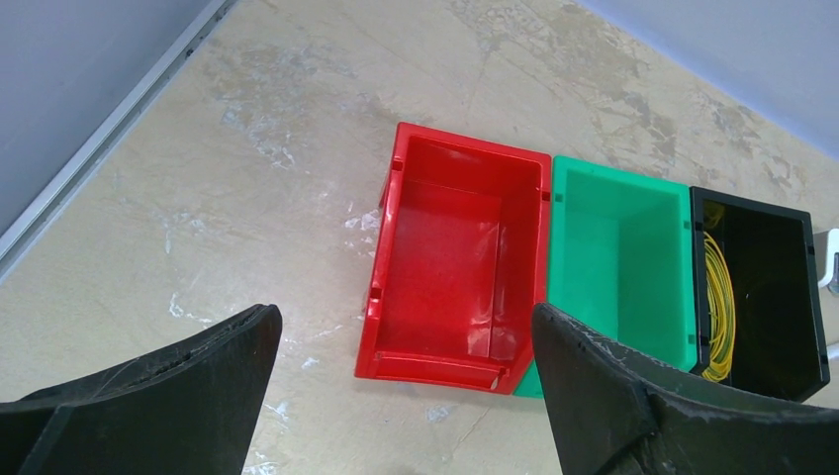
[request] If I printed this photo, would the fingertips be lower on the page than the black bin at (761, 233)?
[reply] Yes.
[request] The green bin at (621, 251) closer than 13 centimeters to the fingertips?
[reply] no
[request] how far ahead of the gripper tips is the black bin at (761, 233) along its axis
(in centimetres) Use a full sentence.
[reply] Along where the gripper points, the separation between its tips and the black bin at (761, 233) is 18.4 centimeters.
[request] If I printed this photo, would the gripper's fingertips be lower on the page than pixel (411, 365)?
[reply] No.
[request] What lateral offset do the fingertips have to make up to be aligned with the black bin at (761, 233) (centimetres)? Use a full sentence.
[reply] In the left-right direction, the black bin at (761, 233) is displaced from the claw by 31.5 centimeters to the right.
